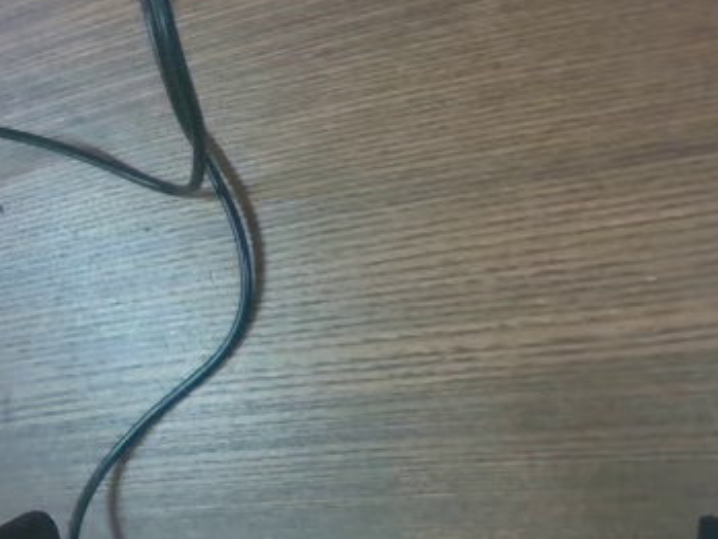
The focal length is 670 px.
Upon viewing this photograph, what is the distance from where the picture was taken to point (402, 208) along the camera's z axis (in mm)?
199

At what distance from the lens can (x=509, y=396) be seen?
0.608 ft

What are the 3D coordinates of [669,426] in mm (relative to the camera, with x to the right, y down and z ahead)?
(83, 42, 173)

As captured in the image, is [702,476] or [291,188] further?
[291,188]

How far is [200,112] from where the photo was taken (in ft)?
0.724

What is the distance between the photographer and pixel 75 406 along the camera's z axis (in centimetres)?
22.6

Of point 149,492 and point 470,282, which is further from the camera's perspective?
point 149,492

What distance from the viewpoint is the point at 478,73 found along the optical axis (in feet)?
0.642

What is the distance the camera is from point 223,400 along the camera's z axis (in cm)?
21.1

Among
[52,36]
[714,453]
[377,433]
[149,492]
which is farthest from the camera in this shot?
[52,36]

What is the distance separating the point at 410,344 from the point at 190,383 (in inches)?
2.87

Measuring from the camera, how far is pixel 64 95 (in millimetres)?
237

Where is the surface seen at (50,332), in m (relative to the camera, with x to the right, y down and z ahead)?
(-0.105, 0.022, 0.231)

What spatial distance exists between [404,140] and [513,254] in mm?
47

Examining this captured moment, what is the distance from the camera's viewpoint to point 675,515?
6.70 inches

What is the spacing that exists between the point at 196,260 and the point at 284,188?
3.7 cm

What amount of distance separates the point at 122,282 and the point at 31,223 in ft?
0.140

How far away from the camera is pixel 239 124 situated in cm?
21.6

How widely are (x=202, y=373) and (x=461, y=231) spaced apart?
0.304ft

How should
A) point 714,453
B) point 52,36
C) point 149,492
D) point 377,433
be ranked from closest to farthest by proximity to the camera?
point 714,453
point 377,433
point 149,492
point 52,36

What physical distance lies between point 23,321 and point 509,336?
166mm

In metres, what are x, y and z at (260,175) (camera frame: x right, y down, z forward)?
(-0.031, -0.029, 0.213)
